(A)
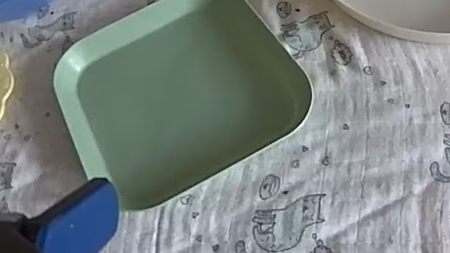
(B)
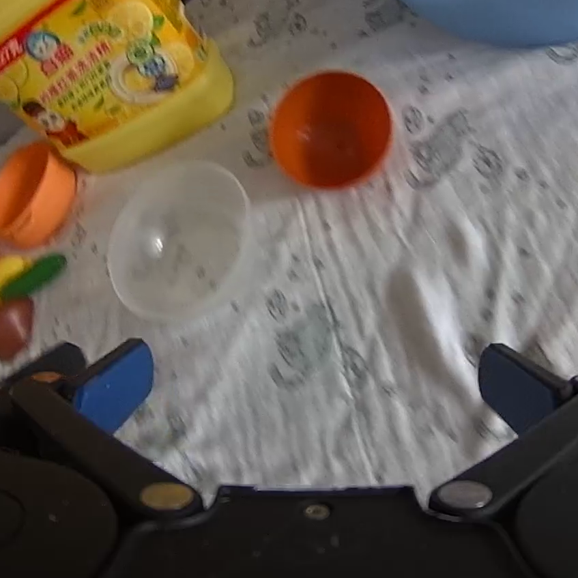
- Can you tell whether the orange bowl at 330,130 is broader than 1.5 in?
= Yes.
